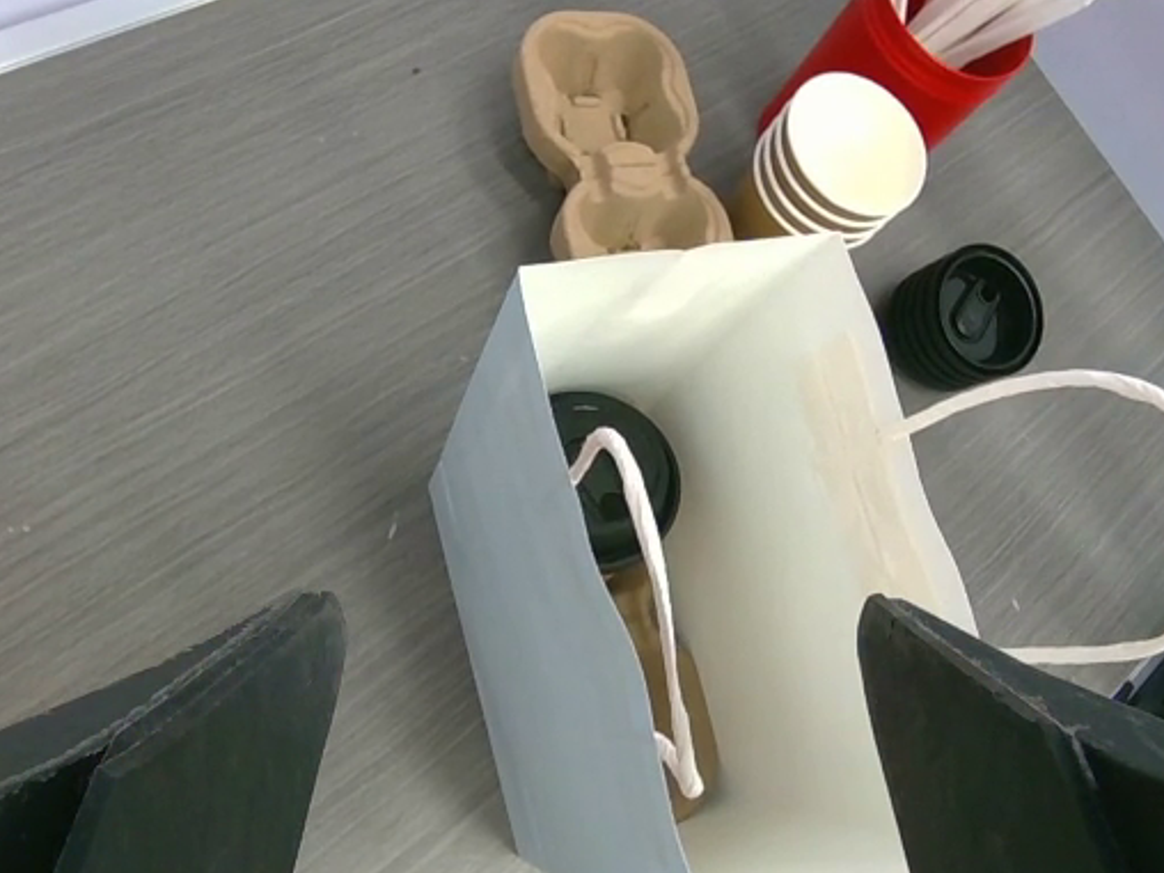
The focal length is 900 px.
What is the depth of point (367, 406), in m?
0.508
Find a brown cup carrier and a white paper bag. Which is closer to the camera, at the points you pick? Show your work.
Brown cup carrier: at (603, 92), depth: about 57.8 cm
White paper bag: at (745, 344), depth: about 36.0 cm
Compare the depths: 36.0 < 57.8
Closer: white paper bag
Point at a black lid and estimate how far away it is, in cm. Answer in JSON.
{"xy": [583, 413], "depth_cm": 41.2}
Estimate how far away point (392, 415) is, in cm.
51.2
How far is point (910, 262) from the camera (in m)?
0.662
